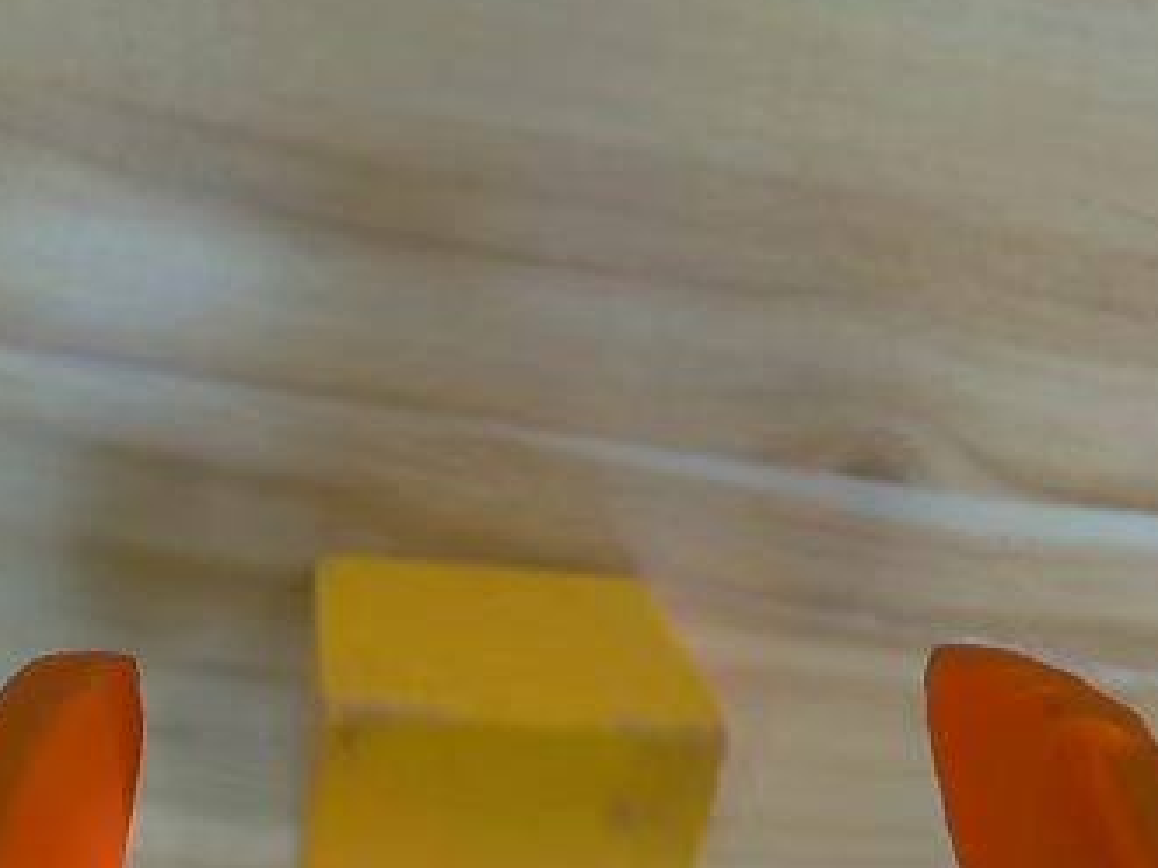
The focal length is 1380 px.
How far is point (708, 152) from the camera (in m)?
0.150
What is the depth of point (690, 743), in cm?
12.7
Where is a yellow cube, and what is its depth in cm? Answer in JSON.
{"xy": [519, 740], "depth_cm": 12.5}
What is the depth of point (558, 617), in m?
0.151
